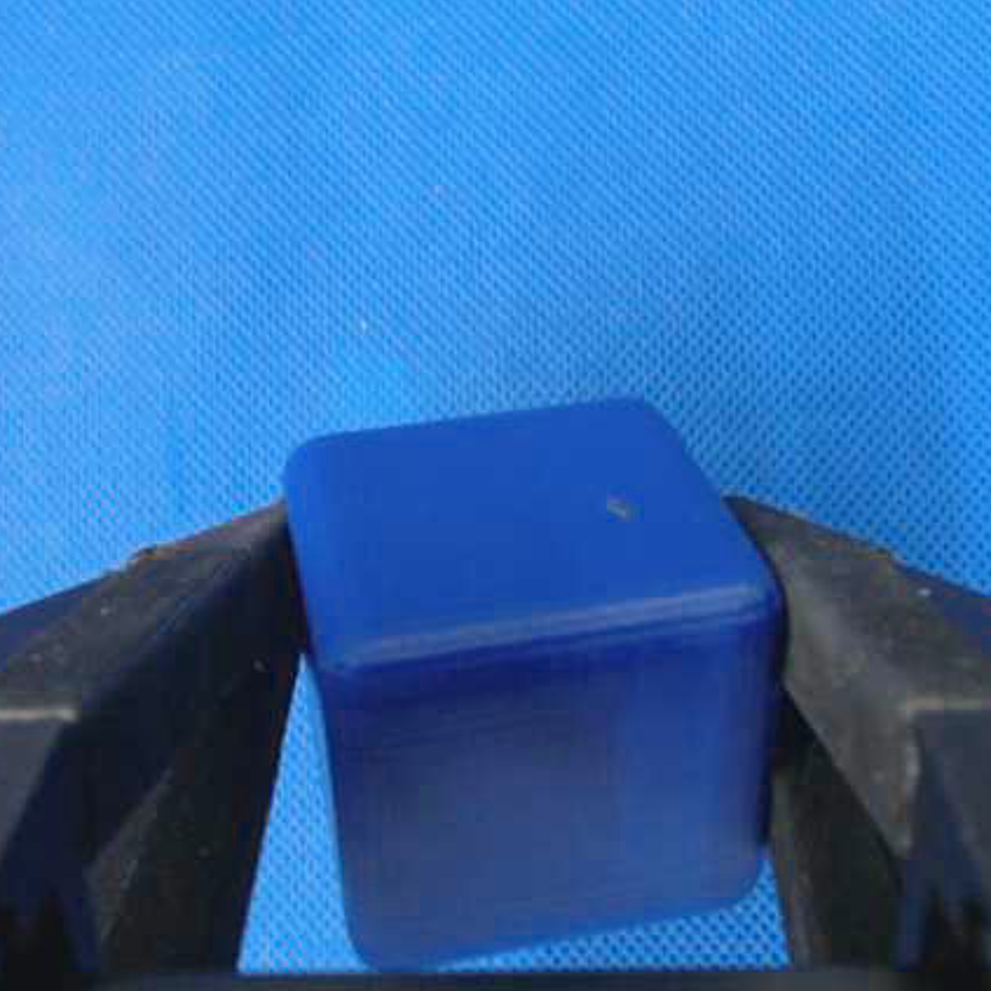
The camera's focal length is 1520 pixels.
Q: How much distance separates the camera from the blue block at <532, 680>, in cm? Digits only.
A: 11.7
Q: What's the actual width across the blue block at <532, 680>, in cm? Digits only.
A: 3.7
